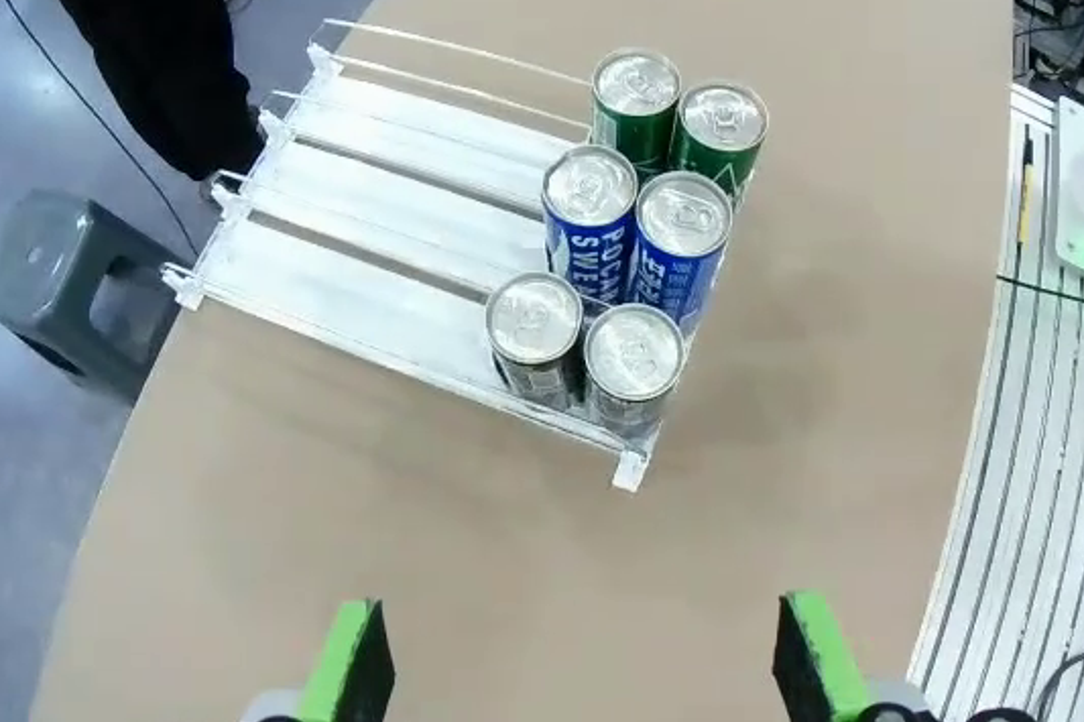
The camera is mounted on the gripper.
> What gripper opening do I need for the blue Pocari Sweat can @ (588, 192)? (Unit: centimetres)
4.8cm
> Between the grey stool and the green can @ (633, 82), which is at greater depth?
the grey stool
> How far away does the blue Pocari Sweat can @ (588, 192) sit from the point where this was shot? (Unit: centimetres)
38.2cm
